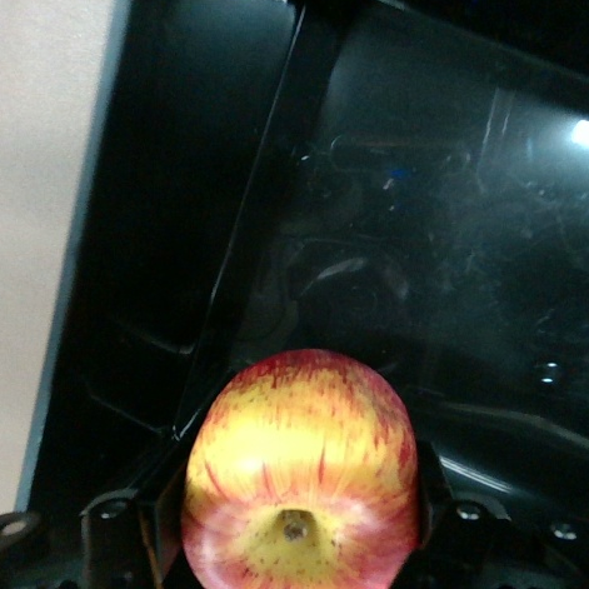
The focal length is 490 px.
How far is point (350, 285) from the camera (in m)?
0.212
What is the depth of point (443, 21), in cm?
17.9
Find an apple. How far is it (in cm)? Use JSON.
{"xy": [302, 483], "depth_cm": 11.6}
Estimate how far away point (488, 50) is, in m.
0.180
